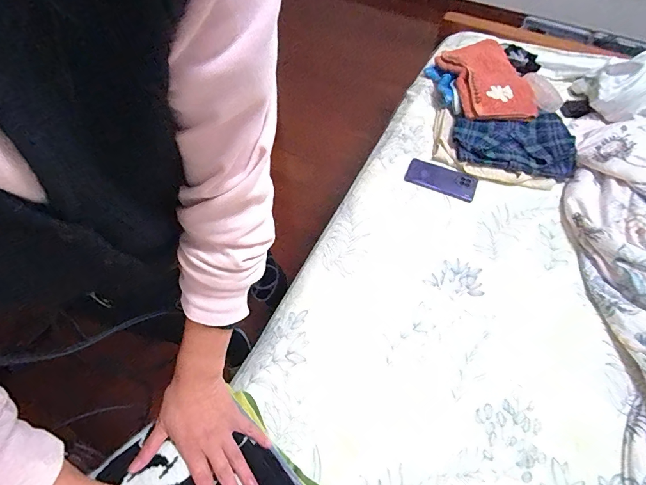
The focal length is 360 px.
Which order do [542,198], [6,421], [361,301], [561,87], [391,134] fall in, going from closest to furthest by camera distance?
1. [6,421]
2. [361,301]
3. [542,198]
4. [391,134]
5. [561,87]

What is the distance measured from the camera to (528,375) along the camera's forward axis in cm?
67.5

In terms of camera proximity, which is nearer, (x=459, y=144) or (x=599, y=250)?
(x=599, y=250)

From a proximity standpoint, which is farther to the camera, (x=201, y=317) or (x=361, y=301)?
(x=361, y=301)

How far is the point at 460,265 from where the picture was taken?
776 millimetres

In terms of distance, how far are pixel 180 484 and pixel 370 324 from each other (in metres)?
0.41

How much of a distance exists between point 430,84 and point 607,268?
702 mm

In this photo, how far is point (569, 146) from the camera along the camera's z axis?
2.981 feet

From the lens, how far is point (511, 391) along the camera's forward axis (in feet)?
2.13

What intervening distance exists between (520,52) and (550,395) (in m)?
1.05

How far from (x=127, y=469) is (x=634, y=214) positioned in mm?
1030

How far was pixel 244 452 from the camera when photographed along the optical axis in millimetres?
452

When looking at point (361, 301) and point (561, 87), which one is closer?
point (361, 301)

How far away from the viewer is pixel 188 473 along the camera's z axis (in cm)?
41.9

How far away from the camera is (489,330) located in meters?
0.71

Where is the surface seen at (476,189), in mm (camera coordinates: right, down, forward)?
(380, -132, 881)

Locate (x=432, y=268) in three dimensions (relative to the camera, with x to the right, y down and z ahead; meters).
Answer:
(0.237, 0.056, 0.766)

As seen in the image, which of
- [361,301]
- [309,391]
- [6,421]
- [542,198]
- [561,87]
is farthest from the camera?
[561,87]

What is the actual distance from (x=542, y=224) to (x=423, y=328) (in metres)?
0.41

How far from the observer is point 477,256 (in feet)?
2.60

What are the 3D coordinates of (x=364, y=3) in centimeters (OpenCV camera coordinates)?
(24.7, -140.7, 209.2)

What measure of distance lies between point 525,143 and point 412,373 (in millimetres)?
675

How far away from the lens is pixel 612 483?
581 millimetres
